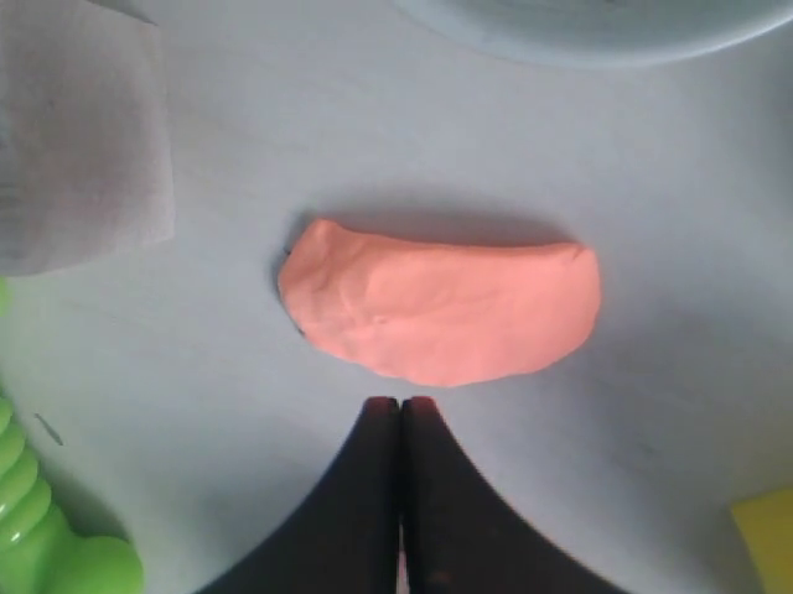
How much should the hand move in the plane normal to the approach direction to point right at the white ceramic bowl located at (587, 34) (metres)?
0.035 metres right, then 0.075 metres up
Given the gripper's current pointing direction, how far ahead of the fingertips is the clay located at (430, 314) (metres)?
0.053 metres
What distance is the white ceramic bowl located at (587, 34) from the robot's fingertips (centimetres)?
8.5 centimetres
